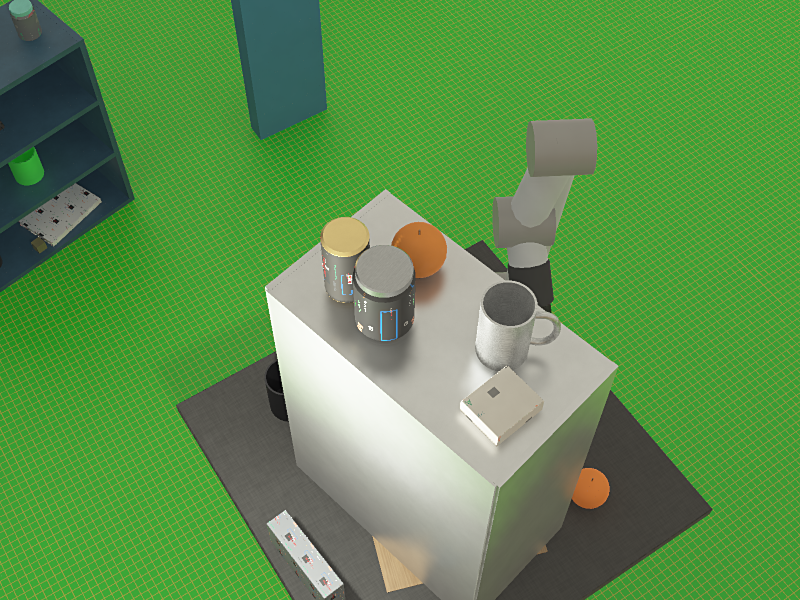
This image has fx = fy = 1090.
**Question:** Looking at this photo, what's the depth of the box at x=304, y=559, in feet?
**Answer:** 6.1 feet

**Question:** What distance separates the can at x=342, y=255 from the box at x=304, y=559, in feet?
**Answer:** 2.2 feet

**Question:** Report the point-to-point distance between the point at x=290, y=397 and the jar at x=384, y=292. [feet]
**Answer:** 1.5 feet

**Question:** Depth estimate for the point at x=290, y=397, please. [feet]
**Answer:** 5.9 feet

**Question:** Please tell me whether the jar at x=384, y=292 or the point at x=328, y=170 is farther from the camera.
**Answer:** the point at x=328, y=170

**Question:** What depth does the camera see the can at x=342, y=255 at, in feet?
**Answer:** 4.7 feet

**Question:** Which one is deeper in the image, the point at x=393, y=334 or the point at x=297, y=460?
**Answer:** the point at x=297, y=460

